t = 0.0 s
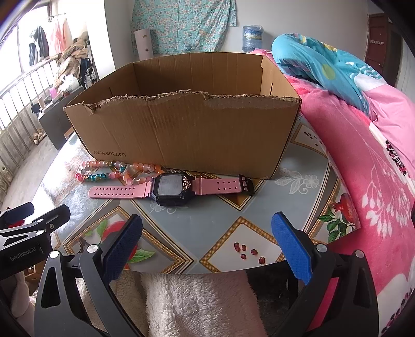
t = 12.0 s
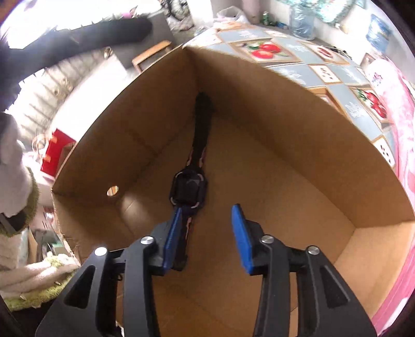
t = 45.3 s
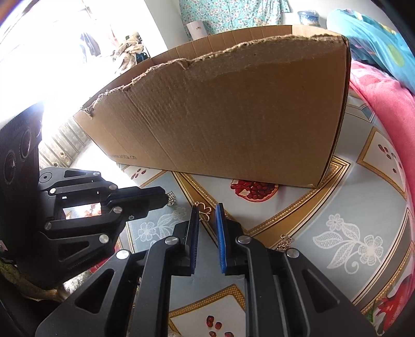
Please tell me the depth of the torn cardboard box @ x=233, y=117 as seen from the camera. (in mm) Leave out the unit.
88
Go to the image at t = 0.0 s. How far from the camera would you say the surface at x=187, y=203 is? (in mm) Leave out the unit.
183
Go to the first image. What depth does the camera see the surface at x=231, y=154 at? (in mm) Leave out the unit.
171
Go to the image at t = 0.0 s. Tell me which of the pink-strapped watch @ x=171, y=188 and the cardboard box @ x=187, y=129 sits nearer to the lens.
cardboard box
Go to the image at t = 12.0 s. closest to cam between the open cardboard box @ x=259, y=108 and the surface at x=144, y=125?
open cardboard box @ x=259, y=108
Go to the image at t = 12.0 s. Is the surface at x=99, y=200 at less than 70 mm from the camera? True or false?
False.
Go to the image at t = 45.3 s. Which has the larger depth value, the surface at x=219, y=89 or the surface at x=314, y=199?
surface at x=314, y=199
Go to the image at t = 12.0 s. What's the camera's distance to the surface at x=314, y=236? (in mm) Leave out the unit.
151
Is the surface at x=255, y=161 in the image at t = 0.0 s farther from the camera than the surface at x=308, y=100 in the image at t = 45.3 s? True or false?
True.
